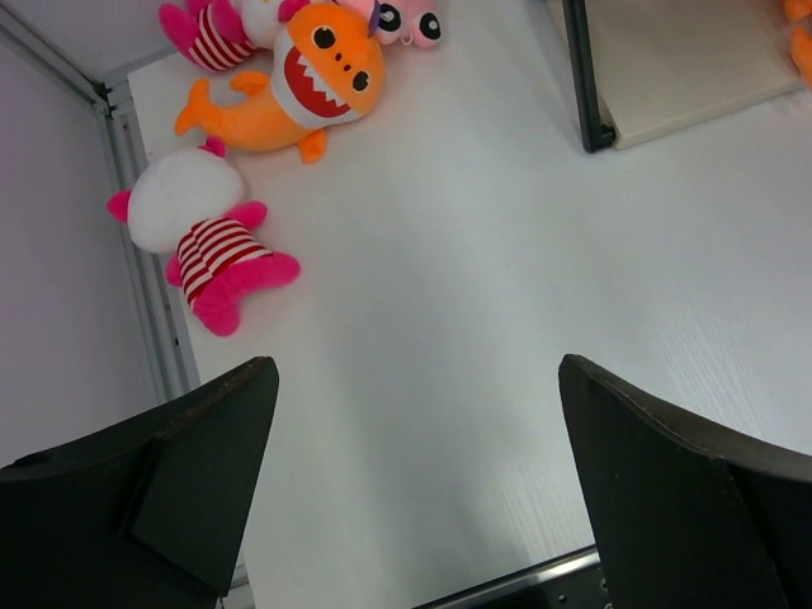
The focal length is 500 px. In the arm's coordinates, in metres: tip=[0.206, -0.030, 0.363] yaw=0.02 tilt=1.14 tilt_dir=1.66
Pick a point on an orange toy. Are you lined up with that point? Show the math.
Orange toy: pixel (325, 81)
Where the gripper would land if lowered straight down: (471, 417)
Offset right in the picture ≈ -0.133 m
Offset up in the picture ≈ 0.325 m
Picture right, in the arm's axes = (cos(yaw), sin(yaw)) = (cos(0.02), sin(0.02)) = (1.000, 0.020)
Picture up, in the arm's axes = (-sin(yaw), cos(yaw)) = (-0.020, 1.000)
Move = offset right × picture right + offset up × picture up = -0.133 × (1.000, 0.020) + 0.325 × (-0.020, 1.000) = (-0.140, 0.322) m
Target = tip + move = (0.206, -0.030) + (-0.140, 0.322) = (0.066, 0.292) m
Distance to move = √((-0.140)² + 0.322²) = 0.351 m
Lined up (within 0.02 m)? 0.351 ≥ 0.02, so no
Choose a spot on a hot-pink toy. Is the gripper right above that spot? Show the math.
Hot-pink toy: pixel (184, 209)
Where the gripper would land if lowered straight down: (471, 417)
Offset right in the picture ≈ -0.278 m
Offset up in the picture ≈ 0.202 m
Picture right, in the arm's axes = (cos(yaw), sin(yaw)) = (cos(0.02), sin(0.02)) = (1.000, 0.020)
Picture up, in the arm's axes = (-sin(yaw), cos(yaw)) = (-0.020, 1.000)
Move = offset right × picture right + offset up × picture up = -0.278 × (1.000, 0.020) + 0.202 × (-0.020, 1.000) = (-0.282, 0.196) m
Target = tip + move = (0.206, -0.030) + (-0.282, 0.196) = (-0.076, 0.166) m
Distance to move = √((-0.282)² + 0.196²) = 0.343 m
Lined up (within 0.02 m)? 0.343 ≥ 0.02, so no
